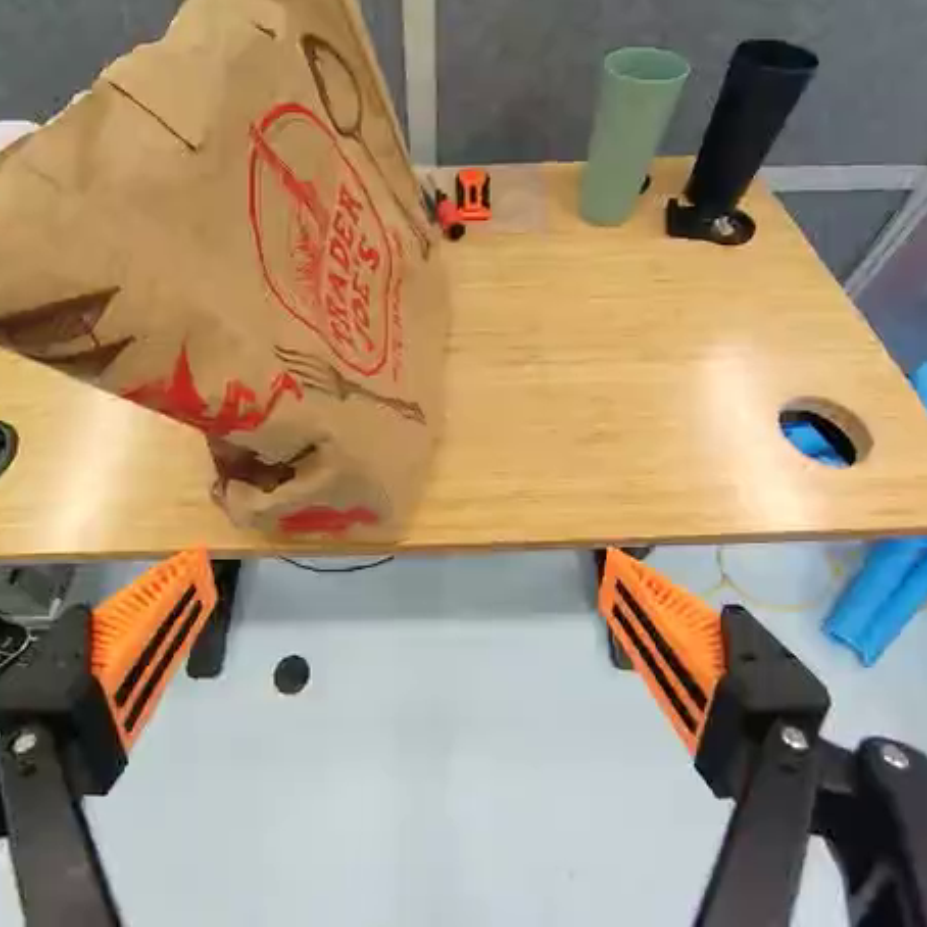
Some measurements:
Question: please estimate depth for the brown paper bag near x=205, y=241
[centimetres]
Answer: About 22.5 cm.

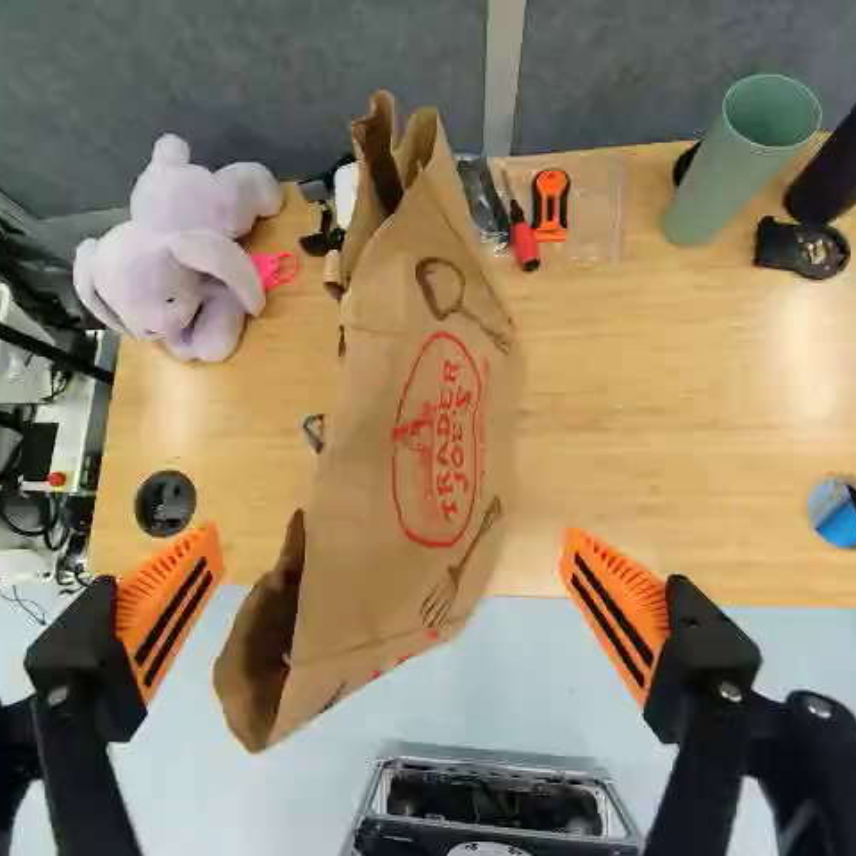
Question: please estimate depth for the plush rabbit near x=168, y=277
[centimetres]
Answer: About 48.5 cm.

